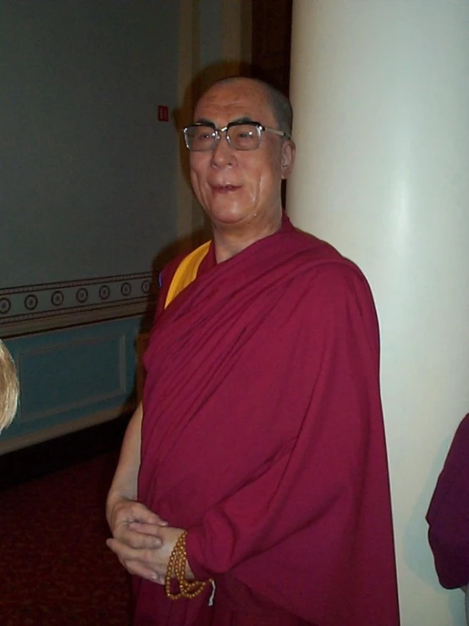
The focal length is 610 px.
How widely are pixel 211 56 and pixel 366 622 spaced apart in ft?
11.4

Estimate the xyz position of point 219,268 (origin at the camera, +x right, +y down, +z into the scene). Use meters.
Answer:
(-0.03, -0.09, 1.17)

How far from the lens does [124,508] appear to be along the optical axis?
3.83ft

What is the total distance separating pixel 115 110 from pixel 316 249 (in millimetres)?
2698

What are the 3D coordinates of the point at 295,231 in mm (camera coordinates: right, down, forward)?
(123, -163, 1220)

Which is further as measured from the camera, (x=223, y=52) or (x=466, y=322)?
(x=223, y=52)

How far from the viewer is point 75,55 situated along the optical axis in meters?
3.23

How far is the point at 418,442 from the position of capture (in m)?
1.21

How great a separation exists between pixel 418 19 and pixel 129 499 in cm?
107

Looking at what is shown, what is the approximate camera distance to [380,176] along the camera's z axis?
3.79 feet

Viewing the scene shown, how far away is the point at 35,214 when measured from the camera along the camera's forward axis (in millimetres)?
3162

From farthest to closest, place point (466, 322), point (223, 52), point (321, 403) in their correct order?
point (223, 52), point (466, 322), point (321, 403)

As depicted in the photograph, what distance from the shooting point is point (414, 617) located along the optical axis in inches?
49.5

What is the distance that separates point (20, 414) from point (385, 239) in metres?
2.59

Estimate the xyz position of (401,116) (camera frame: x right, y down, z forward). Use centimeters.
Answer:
(31, -36, 112)

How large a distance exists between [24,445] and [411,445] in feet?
8.29

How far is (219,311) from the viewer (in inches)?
43.6

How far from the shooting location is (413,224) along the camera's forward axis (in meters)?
1.15

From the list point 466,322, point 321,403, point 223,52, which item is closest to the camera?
point 321,403

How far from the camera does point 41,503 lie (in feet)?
9.93

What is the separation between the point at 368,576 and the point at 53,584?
5.76ft

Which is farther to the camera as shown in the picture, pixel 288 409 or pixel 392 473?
pixel 392 473

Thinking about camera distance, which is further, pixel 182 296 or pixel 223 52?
pixel 223 52
